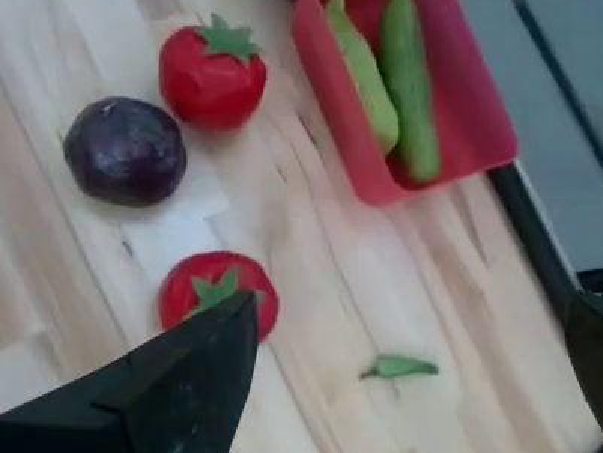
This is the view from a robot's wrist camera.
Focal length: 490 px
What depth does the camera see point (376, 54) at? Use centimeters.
~42.2 cm
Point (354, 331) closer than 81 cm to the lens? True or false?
true
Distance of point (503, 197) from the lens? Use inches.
~16.8 in
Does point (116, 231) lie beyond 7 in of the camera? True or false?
true
